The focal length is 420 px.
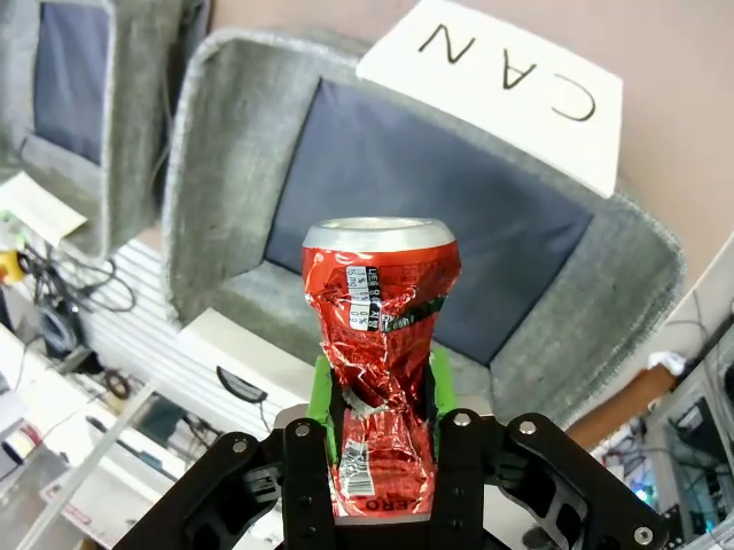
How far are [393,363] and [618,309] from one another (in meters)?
0.181

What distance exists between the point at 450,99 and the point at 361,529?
164 mm

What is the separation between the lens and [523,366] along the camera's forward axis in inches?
12.44

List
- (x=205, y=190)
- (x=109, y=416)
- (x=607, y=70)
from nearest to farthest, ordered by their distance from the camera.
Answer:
(x=607, y=70)
(x=205, y=190)
(x=109, y=416)

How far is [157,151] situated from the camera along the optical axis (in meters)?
0.292

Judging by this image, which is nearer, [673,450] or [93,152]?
[93,152]

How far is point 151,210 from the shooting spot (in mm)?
327

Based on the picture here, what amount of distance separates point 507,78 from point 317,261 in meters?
0.137

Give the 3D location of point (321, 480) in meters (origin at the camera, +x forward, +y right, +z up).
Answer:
(0.088, -0.010, -0.045)

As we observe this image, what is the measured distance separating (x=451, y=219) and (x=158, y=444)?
0.762 m

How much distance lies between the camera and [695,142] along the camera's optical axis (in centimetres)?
21.7

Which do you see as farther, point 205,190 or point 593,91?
point 205,190

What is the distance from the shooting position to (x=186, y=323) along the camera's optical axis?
29.9 centimetres

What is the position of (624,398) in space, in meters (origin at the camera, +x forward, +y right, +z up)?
(1.381, 1.008, -0.445)

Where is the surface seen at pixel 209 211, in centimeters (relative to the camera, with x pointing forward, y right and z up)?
(29.4, -11.7, 5.4)

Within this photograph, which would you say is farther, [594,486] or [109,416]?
[109,416]

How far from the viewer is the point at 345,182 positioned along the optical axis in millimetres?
303

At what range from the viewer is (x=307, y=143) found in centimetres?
29.3

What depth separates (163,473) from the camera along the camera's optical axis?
0.763 metres

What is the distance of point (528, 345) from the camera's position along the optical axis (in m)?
0.314

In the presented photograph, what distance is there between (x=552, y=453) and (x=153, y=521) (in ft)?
0.311

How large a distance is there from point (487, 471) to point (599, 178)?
0.135 meters

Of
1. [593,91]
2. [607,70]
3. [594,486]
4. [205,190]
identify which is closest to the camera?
[594,486]
